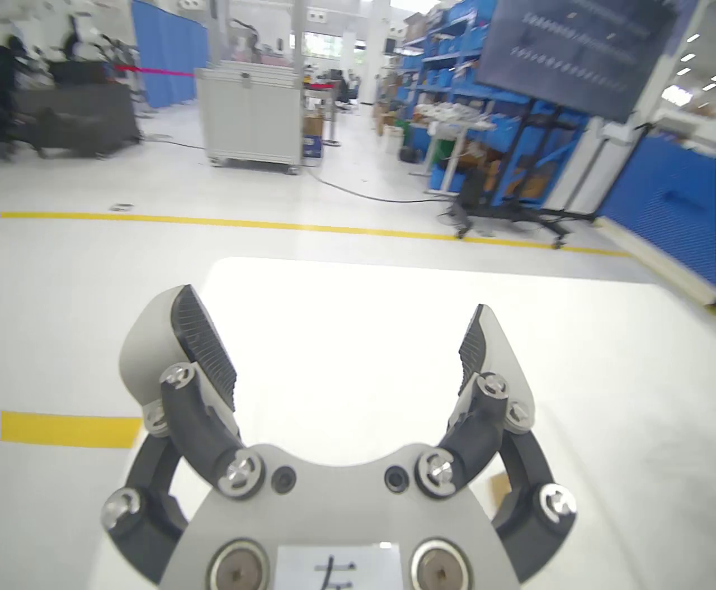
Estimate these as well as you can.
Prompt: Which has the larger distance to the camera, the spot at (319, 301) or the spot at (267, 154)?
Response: The spot at (267, 154).

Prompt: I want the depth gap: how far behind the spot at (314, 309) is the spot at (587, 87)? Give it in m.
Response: Around 1.31 metres.

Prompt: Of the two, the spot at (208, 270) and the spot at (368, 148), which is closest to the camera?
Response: The spot at (208, 270).

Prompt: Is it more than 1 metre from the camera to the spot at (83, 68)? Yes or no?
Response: Yes.

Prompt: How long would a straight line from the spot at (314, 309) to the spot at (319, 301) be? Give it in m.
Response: Around 0.02 metres.

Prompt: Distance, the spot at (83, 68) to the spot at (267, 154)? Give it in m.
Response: Around 2.14 metres.

